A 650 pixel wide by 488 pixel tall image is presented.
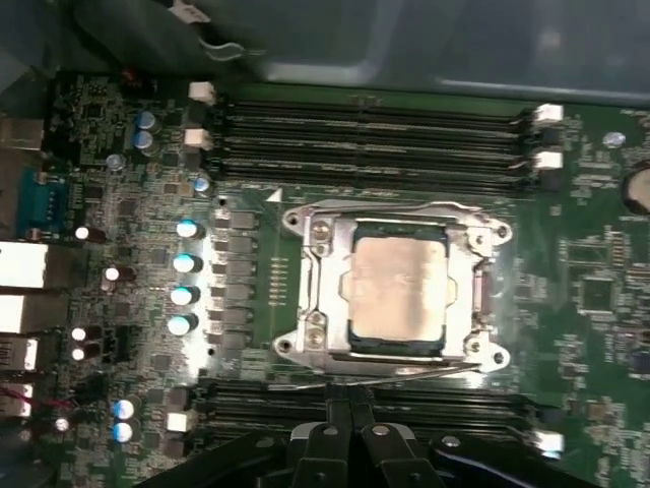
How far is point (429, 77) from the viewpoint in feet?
0.585

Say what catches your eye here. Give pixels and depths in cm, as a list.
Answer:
- cpu (398, 288): 17.3 cm
- motherboard (599, 304): 18.2 cm

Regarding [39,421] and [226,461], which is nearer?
[226,461]

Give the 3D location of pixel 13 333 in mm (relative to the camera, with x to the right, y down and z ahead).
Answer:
(-123, 34, 157)

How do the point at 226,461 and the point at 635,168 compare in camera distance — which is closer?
the point at 226,461

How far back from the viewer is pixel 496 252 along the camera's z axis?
18.2 centimetres

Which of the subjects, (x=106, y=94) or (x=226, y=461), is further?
(x=106, y=94)

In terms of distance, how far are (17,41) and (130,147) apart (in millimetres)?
58

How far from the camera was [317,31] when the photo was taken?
153 mm

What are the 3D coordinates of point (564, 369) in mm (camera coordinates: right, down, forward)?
(108, 54, 179)

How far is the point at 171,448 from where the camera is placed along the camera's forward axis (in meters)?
0.157

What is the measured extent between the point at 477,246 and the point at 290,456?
4.65 inches

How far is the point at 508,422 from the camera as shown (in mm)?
173

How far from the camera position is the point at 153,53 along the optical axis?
0.551ft

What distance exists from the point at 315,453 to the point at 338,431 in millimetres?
14

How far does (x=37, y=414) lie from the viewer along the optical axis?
0.534 feet

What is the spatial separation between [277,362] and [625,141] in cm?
19.1

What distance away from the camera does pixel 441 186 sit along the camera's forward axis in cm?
18.3
